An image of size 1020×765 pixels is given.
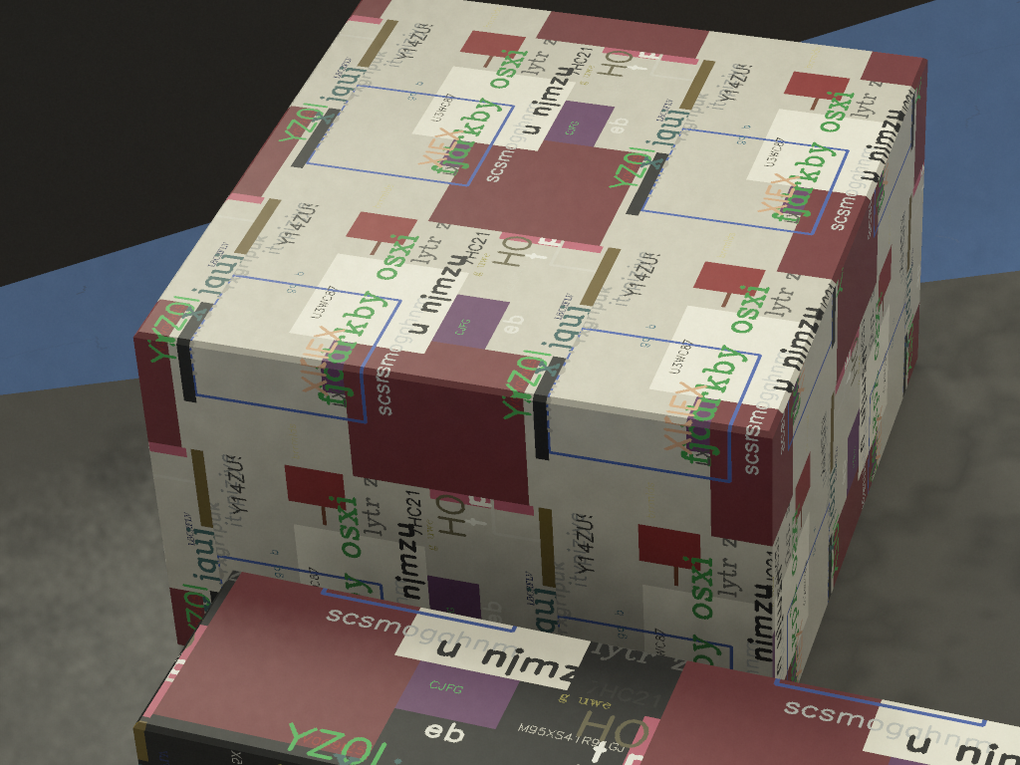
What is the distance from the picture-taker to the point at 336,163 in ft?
1.930

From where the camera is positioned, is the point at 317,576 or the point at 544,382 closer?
the point at 544,382

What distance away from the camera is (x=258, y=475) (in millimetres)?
561

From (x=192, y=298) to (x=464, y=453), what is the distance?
5.5 centimetres

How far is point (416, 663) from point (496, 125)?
0.119m

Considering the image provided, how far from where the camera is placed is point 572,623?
55.9 cm

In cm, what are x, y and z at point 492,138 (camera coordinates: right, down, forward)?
(-0.3, -4.4, 59.2)

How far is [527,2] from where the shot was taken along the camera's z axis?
0.930 meters

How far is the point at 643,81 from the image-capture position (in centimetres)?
60.5

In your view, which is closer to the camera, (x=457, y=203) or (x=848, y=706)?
(x=848, y=706)

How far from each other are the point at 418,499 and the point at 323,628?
35 mm

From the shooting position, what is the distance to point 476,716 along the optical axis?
0.510 meters

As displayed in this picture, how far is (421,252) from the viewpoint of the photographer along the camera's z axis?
56.5 cm

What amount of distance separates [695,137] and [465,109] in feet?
0.142

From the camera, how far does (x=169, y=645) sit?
593 mm

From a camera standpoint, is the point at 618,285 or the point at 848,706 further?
the point at 618,285

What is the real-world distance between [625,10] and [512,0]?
0.038 metres

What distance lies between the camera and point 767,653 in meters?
0.549

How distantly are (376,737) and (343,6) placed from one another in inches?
16.78

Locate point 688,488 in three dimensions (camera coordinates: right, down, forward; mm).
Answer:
(29, 17, 533)

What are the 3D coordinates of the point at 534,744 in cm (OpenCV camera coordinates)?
(0.4, 5.5, 50.4)
